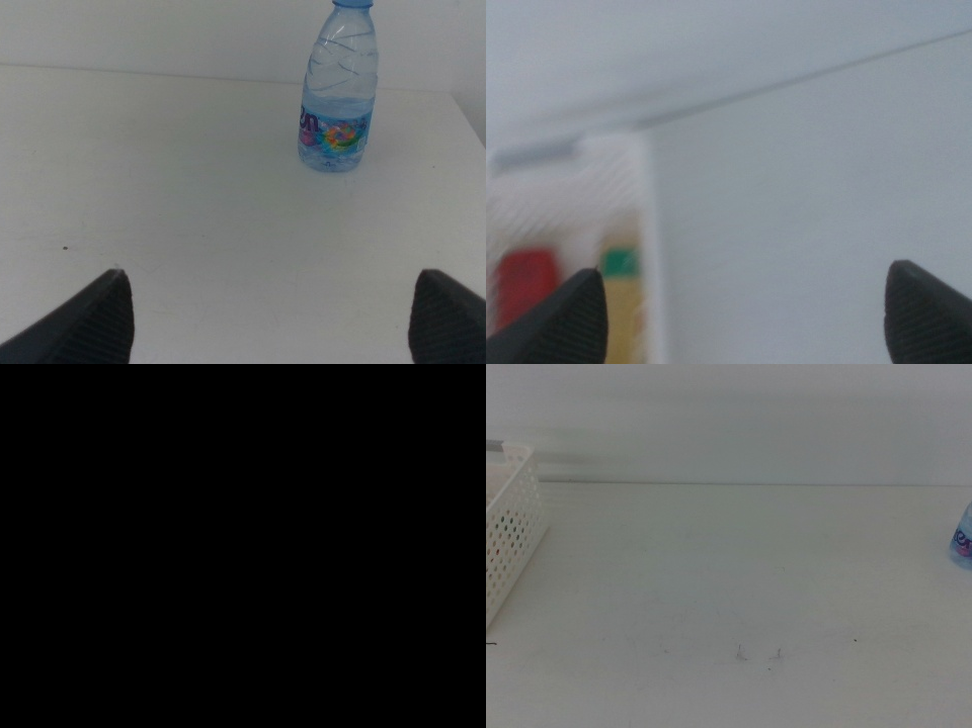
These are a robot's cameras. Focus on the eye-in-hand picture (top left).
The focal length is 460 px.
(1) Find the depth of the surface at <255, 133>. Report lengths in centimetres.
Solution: 50.3 centimetres.
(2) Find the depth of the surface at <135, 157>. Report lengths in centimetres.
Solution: 45.3 centimetres.
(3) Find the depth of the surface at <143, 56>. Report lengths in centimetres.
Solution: 61.8 centimetres.
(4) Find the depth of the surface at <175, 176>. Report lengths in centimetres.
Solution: 43.0 centimetres.
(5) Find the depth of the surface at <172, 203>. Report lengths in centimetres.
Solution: 39.8 centimetres.
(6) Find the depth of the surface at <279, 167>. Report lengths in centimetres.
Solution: 44.9 centimetres.
